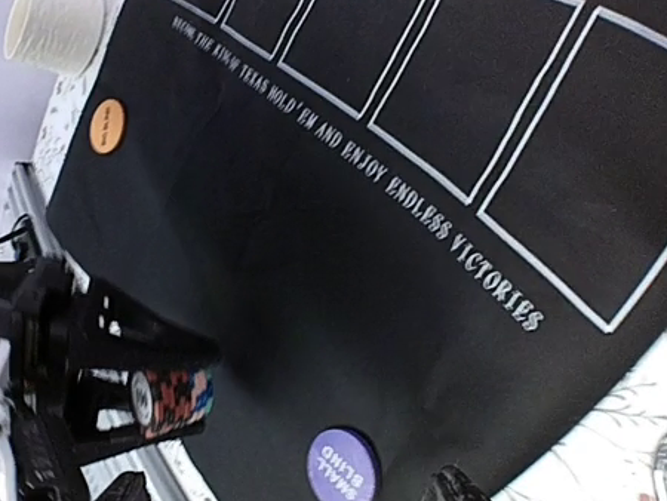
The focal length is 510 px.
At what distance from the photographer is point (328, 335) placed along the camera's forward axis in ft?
0.83

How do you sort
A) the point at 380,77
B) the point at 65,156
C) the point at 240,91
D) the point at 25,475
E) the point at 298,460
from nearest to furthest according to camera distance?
the point at 25,475, the point at 380,77, the point at 298,460, the point at 240,91, the point at 65,156

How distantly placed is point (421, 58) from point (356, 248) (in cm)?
9.5

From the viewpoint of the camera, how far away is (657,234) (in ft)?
0.49

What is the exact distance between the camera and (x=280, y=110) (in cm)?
27.9

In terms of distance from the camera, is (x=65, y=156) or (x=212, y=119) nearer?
(x=212, y=119)

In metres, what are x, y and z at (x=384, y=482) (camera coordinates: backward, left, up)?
(-0.226, -0.026, -0.111)

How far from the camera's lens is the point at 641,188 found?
154mm

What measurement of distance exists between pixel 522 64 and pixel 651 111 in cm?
5.7

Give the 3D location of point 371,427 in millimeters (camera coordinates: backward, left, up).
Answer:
(-234, -19, -85)

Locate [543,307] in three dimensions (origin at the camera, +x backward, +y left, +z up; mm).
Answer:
(-179, -79, -21)

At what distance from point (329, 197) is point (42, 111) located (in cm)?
55.5

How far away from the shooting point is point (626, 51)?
0.16m

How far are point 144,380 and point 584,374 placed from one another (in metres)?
0.19

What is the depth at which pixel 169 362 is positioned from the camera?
0.743ft

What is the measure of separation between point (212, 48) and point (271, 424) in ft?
0.81

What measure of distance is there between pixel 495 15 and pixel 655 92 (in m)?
0.08

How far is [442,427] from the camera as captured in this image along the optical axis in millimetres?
208

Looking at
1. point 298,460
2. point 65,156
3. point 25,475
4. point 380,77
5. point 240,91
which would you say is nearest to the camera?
point 25,475

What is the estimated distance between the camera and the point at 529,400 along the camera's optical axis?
0.18m

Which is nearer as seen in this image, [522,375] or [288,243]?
[522,375]

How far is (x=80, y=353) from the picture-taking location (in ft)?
0.65
